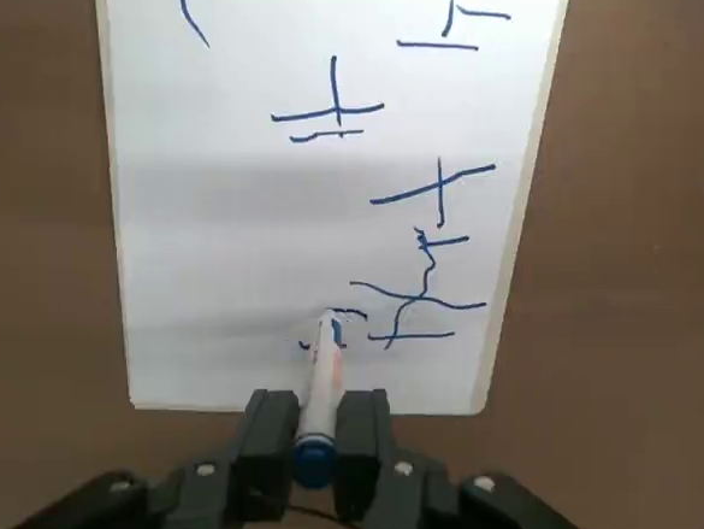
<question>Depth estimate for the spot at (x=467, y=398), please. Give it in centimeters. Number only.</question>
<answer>29.7</answer>
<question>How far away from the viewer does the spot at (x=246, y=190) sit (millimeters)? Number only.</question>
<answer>243</answer>
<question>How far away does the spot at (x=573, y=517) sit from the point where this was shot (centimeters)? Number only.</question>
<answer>34.2</answer>
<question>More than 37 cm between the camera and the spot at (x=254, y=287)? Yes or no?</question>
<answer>no</answer>
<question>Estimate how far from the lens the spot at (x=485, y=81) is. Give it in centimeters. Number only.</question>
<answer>23.6</answer>
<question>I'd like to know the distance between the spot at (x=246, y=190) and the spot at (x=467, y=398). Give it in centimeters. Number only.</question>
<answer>18.7</answer>
